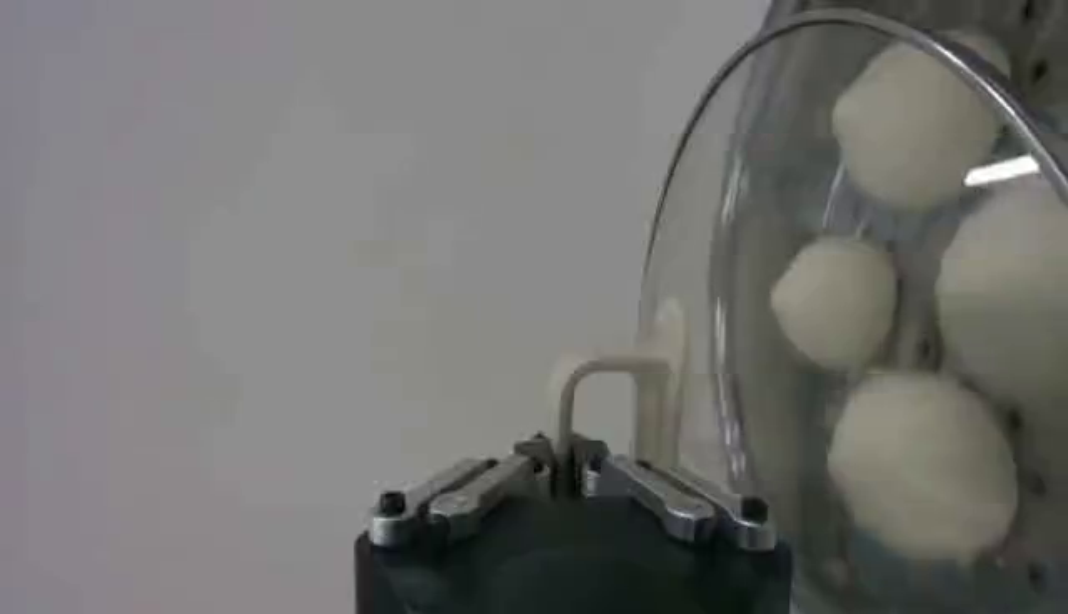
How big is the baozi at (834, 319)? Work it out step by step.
Physical size ≈ 7.4 cm
Edge pixels: (834, 237), (834, 369)
Apparent size = 369 − 237 = 132 px
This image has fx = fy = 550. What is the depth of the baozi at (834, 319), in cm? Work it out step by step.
Depth = focal length × physical size / apparent size = 550 × 7.4 / 132 = 30.8 cm
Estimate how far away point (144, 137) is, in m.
0.542
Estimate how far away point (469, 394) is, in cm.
55.2
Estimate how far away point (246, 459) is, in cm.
55.9
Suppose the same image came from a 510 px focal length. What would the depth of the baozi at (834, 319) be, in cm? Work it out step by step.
Depth = focal length × physical size / apparent size = 510 × 7.4 / 132 = 28.6 cm
